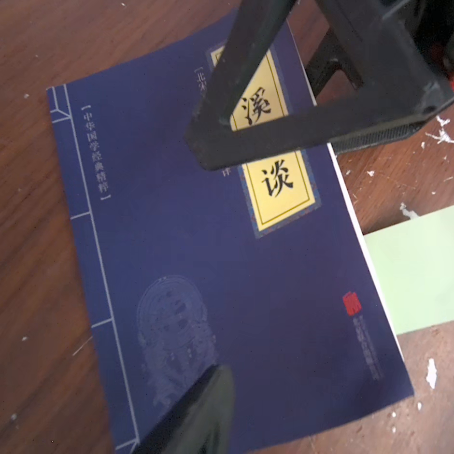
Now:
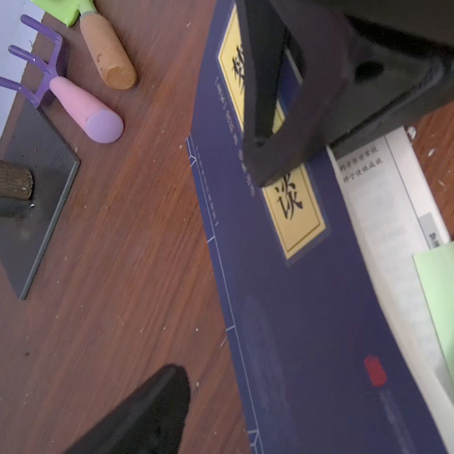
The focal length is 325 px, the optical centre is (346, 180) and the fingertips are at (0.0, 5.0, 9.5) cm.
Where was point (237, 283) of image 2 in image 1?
[132, 266]
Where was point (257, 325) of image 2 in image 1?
[173, 307]
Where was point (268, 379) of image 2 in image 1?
[180, 363]
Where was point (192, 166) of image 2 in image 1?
[56, 124]
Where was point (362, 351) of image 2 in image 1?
[341, 292]
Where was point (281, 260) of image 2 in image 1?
[250, 231]
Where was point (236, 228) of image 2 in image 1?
[153, 203]
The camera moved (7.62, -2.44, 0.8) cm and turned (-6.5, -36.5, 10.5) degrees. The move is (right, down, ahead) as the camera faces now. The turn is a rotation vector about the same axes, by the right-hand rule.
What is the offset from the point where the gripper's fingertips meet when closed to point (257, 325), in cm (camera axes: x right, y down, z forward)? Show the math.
Match in image 1: (173, 307)
Lens distortion: small
Corrected for the turn = (173, 307) rotated by (6.5, 36.5, -10.5) degrees = (415, 264)
Parallax in x = 415 - 257 = 158 px
Pixels from centre = 415 - 346 = 69 px
Depth = (focal length * move right - pixels from centre * move ahead) / parallax = (325 * 7.62 - 69 * 0.8) / 158 = (2476.5 - 55.2) / 158 = 2421.3 / 158 = 15.3 cm
Right of the camera ~ -4.2 cm
Down from the camera ~ 6.4 cm
From the fingertips = (right, down, depth) - fingertips = (-4.2, 6.4, 15.3) - (0.0, 5.0, 9.5) = (-4.2, 1.4, 5.8) cm
Would the fingertips close on that exact spot? no
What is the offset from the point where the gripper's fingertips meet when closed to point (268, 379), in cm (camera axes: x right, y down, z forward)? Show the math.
Match in image 1: (180, 363)
Lens distortion: small
Corrected for the turn = (180, 363) rotated by (6.5, 36.5, -10.5) degrees = (430, 311)
Parallax in x = 430 - 268 = 162 px
Pixels from centre = 430 - 346 = 84 px
Depth = (focal length * move right - pixels from centre * move ahead) / parallax = (325 * 7.62 - 84 * 0.8) / 162 = (2476.5 - 67.2) / 162 = 2409.3 / 162 = 14.9 cm
Right of the camera ~ -3.6 cm
Down from the camera ~ 8.5 cm
From the fingertips = (right, down, depth) - fingertips = (-3.6, 8.5, 14.9) - (0.0, 5.0, 9.5) = (-3.6, 3.5, 5.4) cm
Would the fingertips close on that exact spot? no
